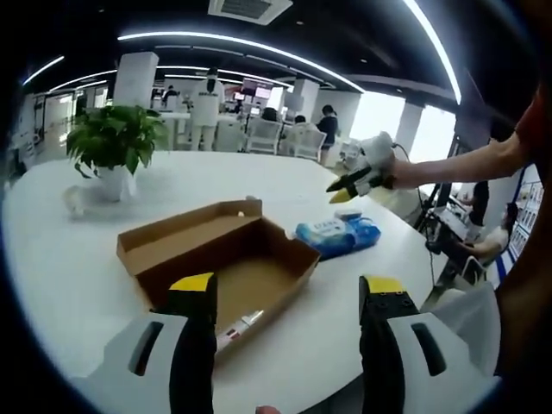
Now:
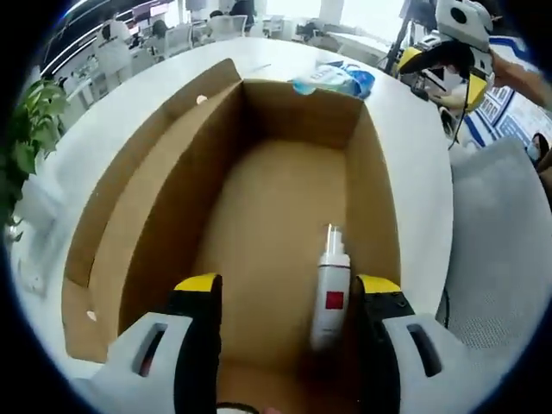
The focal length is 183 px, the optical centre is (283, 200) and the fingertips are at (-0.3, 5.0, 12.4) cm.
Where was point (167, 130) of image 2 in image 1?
[211, 221]
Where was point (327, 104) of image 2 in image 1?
[300, 250]
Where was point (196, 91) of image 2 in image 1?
[239, 208]
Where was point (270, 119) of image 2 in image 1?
[270, 245]
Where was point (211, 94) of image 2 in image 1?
[246, 214]
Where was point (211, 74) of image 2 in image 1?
[249, 204]
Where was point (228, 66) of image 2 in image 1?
[258, 204]
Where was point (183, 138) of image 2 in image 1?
[216, 234]
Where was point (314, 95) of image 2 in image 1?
[294, 243]
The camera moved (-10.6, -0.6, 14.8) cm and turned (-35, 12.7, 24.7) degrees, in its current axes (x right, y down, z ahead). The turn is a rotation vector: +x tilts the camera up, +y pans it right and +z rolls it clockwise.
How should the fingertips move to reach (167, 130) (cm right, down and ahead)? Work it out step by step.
Same point in image 1: (211, 221)
Lens distortion: too large to triangulate
Estimated depth ≈ 21.9 cm
Right of the camera ≈ -17.4 cm
Down from the camera ≈ -10.4 cm
Offset = (right, down, depth) − fingertips = (-17.4, -10.4, 21.9) − (-0.3, 5.0, 12.4) = (-17.1, -15.4, 9.5) cm
Is that point where the fingertips would close? no
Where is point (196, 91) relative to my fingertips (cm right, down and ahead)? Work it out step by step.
Same point in image 1: (239, 208)
Lens distortion: too large to triangulate
Estimated depth ≈ 20.3 cm
Right of the camera ≈ -12.3 cm
Down from the camera ≈ -15.3 cm
Offset = (right, down, depth) − fingertips = (-12.3, -15.3, 20.3) − (-0.3, 5.0, 12.4) = (-12.0, -20.3, 7.9) cm
Is that point where the fingertips would close? no
